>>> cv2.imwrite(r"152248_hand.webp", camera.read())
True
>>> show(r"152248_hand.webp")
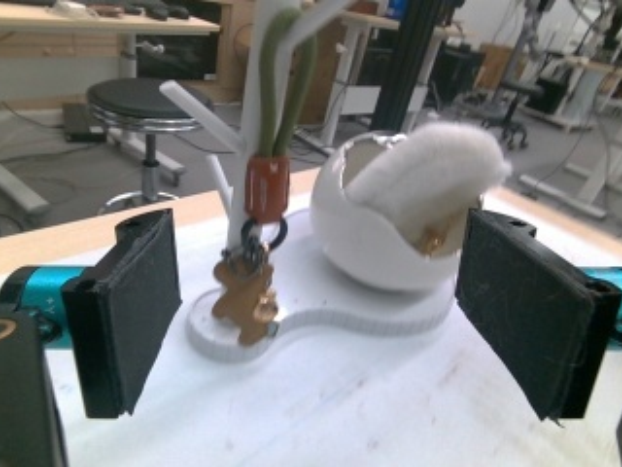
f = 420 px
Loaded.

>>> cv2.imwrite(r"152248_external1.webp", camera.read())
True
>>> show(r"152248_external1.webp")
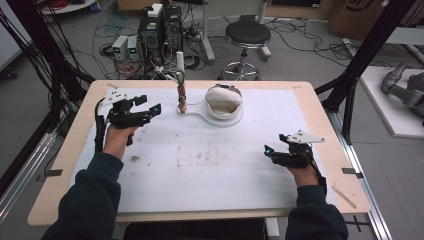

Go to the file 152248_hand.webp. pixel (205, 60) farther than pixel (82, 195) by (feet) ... 3
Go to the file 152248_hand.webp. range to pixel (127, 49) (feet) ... 5
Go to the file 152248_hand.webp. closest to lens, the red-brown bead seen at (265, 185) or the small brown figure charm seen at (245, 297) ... red-brown bead
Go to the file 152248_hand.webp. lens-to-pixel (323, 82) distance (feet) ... 8
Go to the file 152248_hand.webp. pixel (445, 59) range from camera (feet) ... 12
